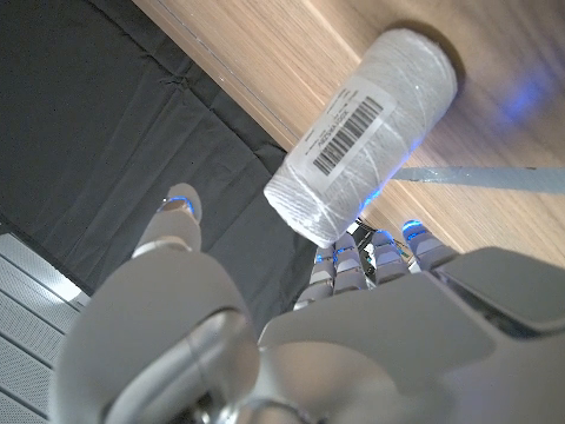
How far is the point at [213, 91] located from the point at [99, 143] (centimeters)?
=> It's about 42.0 centimeters.
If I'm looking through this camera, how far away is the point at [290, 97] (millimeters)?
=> That's 350 millimeters.
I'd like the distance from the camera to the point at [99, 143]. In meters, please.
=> I'd estimate 0.865 meters.
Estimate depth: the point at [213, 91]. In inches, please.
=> I'd say 32.6 inches.
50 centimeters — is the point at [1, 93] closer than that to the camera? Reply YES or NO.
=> NO
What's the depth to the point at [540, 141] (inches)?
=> I'd estimate 4.9 inches.
